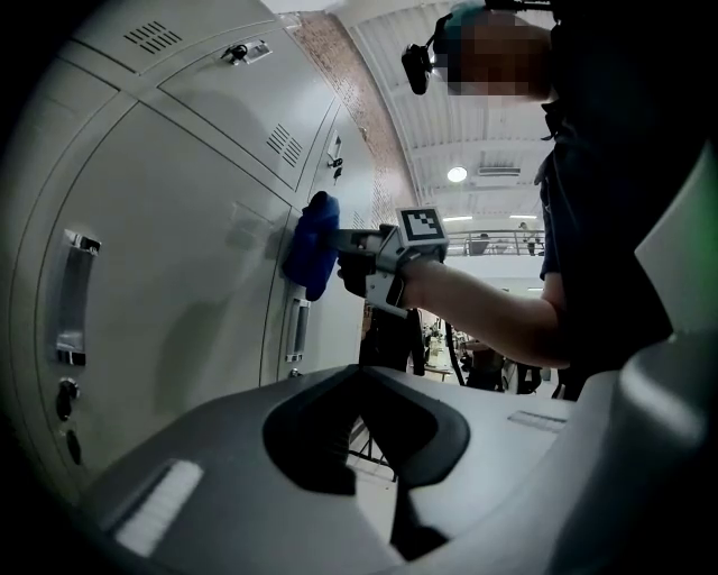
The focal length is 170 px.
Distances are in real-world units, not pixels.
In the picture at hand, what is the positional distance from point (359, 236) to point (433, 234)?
10.4 cm

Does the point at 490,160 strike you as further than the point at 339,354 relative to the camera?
Yes

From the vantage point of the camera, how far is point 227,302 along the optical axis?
169 millimetres

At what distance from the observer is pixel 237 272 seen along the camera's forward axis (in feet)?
0.59

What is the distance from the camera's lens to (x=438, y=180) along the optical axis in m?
4.25

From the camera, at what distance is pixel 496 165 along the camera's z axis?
3375 mm

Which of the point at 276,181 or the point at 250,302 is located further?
the point at 276,181

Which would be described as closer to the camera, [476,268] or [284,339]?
[284,339]

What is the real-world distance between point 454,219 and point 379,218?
4.81 meters

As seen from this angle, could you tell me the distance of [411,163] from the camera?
3.99m

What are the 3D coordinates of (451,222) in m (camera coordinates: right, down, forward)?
(3.209, -2.205, 5.267)

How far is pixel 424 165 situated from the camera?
3.93 metres

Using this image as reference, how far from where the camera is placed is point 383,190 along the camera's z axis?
2023mm

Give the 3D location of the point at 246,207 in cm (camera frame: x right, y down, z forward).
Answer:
(-14.7, -10.3, 18.5)

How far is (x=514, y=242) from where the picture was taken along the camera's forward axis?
440.2 cm

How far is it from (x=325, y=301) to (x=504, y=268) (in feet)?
19.42

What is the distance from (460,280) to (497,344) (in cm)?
10.8

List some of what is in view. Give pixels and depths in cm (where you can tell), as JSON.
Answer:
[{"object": "handle", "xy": [73, 298]}, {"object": "cloth", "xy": [311, 246], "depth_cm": 24.5}]
